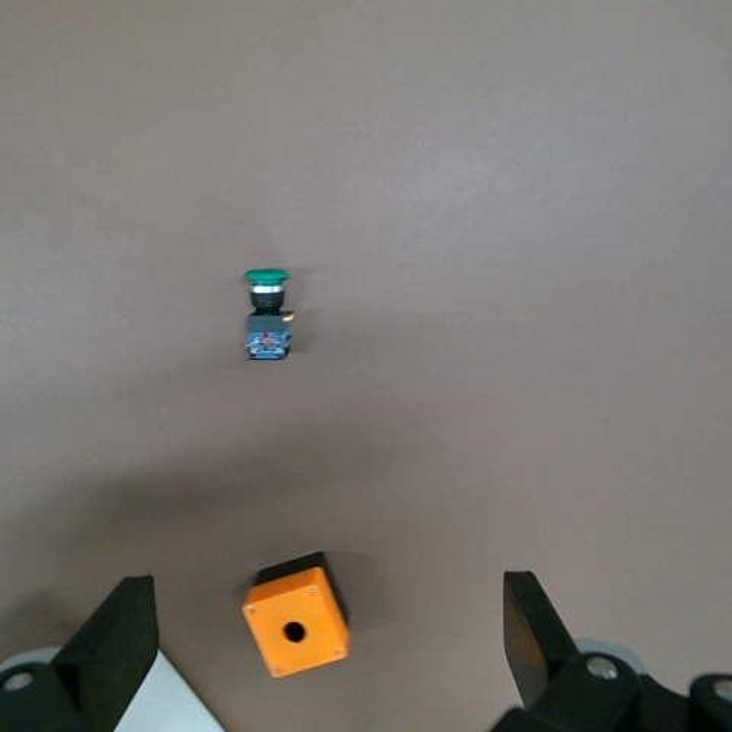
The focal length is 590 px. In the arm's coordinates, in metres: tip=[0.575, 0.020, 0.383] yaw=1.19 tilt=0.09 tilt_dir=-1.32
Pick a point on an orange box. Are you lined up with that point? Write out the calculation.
Orange box: at (293, 606)
Where the gripper would land: (383, 362)
Offset right in the image ≈ -0.080 m
Offset up in the image ≈ -0.212 m
Image right, in the arm's axes = (cos(yaw), sin(yaw)) = (cos(1.19), sin(1.19)) = (0.372, 0.928)
Image up, in the arm's axes = (-sin(yaw), cos(yaw)) = (-0.928, 0.372)
Move = offset right * image right + offset up * image up = -0.080 * (0.372, 0.928) + (-0.212) * (-0.928, 0.372) = (0.167, -0.153) m
New position = tip + move = (0.575, 0.020) + (0.167, -0.153) = (0.742, -0.133) m
Length of the move = sqrt(0.167^2 + (-0.153)^2) = 0.226 m
Lined up (within 0.02 m)? 0.226 >= 0.02, so no
